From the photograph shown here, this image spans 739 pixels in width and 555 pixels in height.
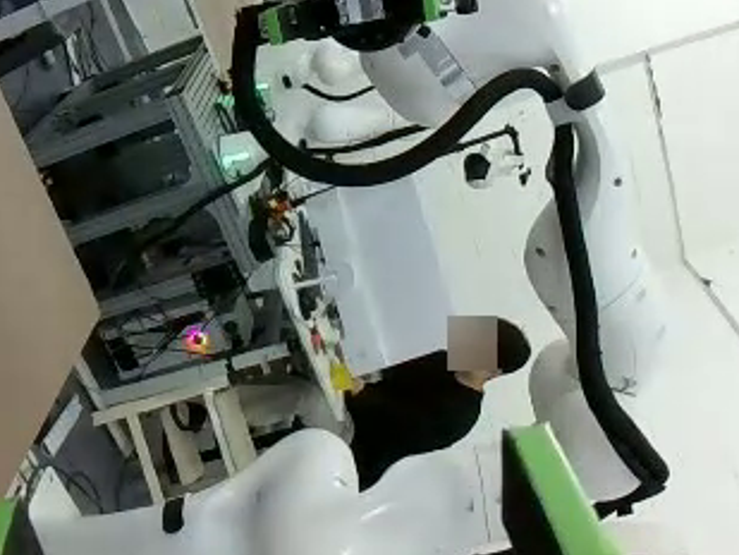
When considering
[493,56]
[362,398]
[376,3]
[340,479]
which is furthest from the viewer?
[362,398]

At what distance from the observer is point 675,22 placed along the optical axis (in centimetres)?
389.6

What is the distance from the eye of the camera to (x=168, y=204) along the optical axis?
257.7 cm

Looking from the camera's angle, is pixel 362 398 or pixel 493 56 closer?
pixel 493 56

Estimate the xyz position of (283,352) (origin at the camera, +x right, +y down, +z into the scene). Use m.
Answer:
(-0.280, 0.249, 2.847)

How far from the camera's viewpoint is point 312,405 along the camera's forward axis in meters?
3.057

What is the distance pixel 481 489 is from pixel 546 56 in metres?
0.434

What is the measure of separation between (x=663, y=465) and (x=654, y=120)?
144.31 inches

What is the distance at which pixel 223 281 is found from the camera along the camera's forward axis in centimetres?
292.0

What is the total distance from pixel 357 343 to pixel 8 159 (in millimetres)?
2194

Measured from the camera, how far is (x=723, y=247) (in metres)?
4.410

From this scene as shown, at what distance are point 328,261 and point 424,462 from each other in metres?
2.090

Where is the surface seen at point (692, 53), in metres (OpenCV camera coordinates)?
(1.598, -1.058, 3.961)

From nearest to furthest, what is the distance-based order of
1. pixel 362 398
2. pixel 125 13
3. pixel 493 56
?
pixel 493 56 < pixel 362 398 < pixel 125 13

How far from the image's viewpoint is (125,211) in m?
2.653

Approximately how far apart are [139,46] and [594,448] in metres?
3.569

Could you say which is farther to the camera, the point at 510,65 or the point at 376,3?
the point at 510,65

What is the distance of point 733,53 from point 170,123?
9.538ft

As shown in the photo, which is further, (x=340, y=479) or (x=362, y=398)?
(x=362, y=398)

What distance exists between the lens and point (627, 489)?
31.31 inches

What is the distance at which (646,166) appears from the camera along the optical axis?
4.202 metres

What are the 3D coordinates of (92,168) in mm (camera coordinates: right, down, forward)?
(-915, -360, 2763)

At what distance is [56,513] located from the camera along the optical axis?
1.008 m
